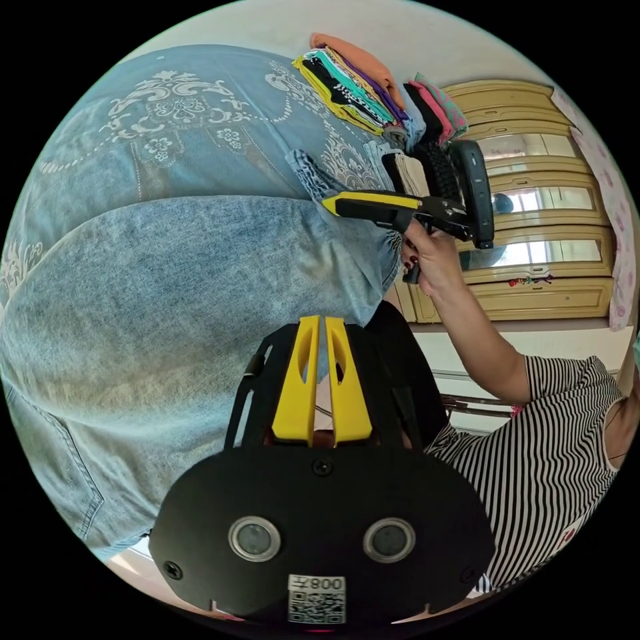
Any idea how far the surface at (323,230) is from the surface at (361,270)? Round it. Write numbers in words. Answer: Twelve centimetres.
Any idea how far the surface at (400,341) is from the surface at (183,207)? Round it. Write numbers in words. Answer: Forty-eight centimetres.
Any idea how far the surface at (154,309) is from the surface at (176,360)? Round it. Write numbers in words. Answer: Six centimetres.
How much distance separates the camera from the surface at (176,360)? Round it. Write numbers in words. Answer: Seventeen centimetres.
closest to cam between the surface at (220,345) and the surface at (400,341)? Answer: The surface at (220,345).
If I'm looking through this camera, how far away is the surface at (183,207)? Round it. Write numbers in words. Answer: Sixteen centimetres.
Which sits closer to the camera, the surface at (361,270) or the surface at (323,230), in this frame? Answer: The surface at (323,230).
